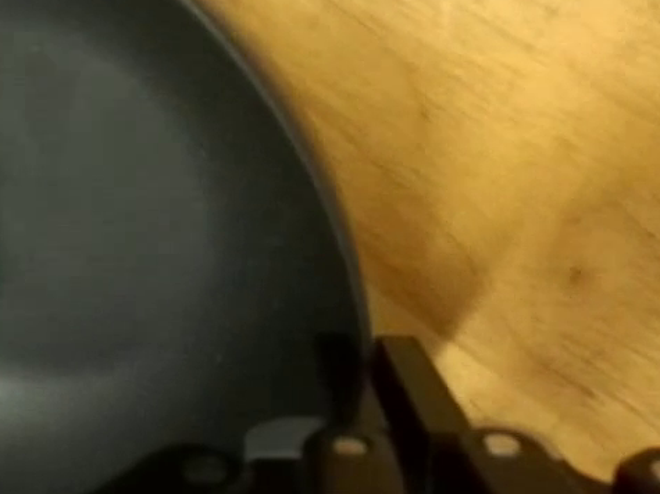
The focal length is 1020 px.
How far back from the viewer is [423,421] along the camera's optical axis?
0.142 metres

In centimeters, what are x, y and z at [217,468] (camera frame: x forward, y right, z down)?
(11.9, -1.3, 2.6)

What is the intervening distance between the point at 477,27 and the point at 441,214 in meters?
0.047

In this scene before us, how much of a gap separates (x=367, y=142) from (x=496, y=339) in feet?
0.203

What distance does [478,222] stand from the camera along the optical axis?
0.267 meters

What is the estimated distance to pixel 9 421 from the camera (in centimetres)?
23.4

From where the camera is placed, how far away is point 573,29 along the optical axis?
0.251m

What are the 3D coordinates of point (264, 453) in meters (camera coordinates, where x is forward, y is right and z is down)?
(0.136, -0.009, 0.028)

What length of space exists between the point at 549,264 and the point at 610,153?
31 mm

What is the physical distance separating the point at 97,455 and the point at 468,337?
103 millimetres

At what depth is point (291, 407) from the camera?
19.9 centimetres

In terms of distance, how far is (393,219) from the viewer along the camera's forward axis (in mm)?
270

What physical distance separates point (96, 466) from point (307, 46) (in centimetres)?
11.7

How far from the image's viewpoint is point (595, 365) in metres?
0.272

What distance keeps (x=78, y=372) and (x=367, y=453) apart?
123 mm

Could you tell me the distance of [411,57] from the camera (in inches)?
10.16

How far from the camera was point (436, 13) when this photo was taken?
254mm

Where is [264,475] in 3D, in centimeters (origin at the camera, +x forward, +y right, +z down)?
(12.8, -0.8, 2.9)
